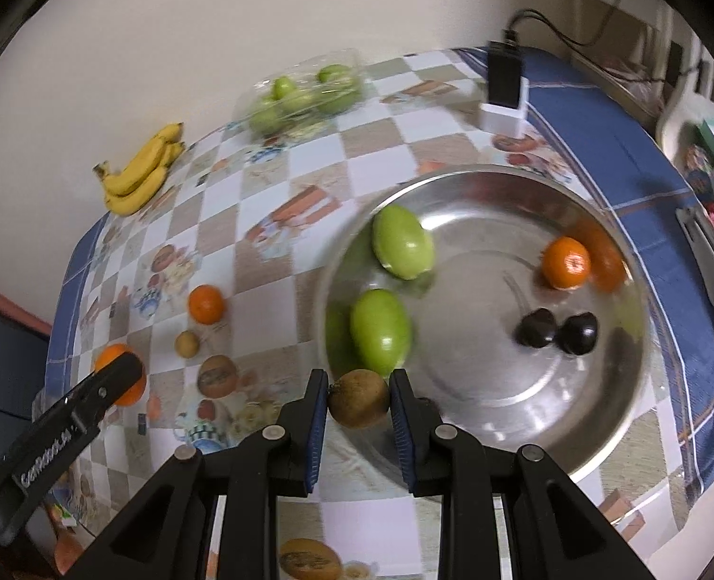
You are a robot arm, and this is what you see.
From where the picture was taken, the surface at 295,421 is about 8 centimeters away.
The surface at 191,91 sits 37 centimeters from the camera.
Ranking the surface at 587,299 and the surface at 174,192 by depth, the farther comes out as the surface at 174,192.
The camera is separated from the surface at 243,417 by 21 centimeters.
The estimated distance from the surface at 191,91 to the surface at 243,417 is 53 centimeters.
